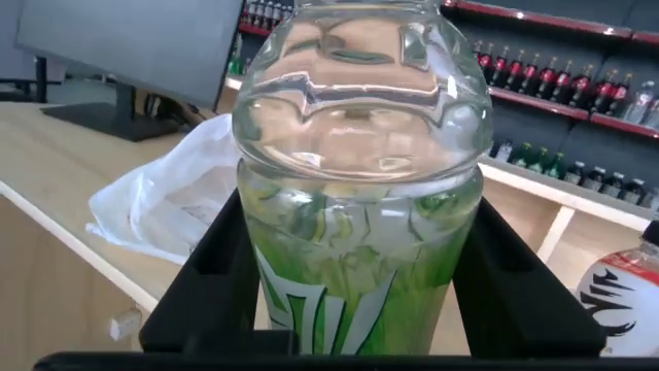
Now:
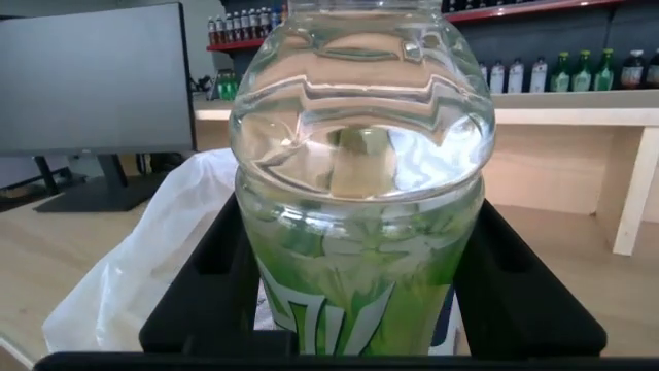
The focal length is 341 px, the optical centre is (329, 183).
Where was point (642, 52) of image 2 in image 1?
[583, 164]
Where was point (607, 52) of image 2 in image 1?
[559, 154]
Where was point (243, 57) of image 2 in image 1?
[255, 43]
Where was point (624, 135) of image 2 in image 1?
[550, 209]
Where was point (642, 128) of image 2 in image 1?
[560, 205]
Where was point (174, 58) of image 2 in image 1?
[225, 28]
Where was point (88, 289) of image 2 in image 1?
[120, 188]
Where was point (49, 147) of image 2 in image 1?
[73, 58]
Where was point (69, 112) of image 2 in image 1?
[108, 37]
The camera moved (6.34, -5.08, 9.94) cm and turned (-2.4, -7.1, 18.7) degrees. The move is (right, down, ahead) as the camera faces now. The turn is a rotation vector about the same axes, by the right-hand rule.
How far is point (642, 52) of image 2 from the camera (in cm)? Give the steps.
Match in image 1: (583, 164)
Lens distortion: small
Corrected for the turn = (583, 164) rotated by (2.4, 7.1, -18.7) degrees = (633, 50)
Disparity in x = 633 - 642 = -9 px, too small to triangulate
Depth by eye ≈ 138.2 cm
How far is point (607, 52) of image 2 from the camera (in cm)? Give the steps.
Match in image 1: (559, 154)
Lens distortion: small
Corrected for the turn = (559, 154) rotated by (2.4, 7.1, -18.7) degrees = (601, 49)
Disparity in x = 601 - 607 = -6 px, too small to triangulate
Depth by eye ≈ 139.7 cm
